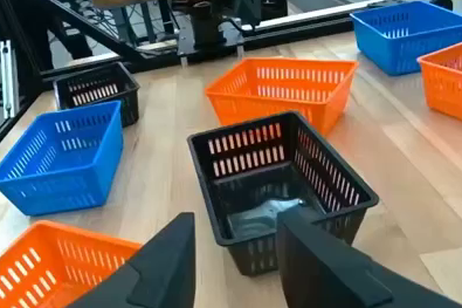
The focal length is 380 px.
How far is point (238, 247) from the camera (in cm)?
26.1
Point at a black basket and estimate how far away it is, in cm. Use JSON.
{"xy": [266, 159], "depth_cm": 40.1}
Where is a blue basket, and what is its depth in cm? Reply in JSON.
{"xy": [53, 177], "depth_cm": 38.2}
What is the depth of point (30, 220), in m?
0.412
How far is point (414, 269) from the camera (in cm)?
26.3
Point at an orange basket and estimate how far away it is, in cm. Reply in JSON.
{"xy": [270, 86], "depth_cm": 53.2}
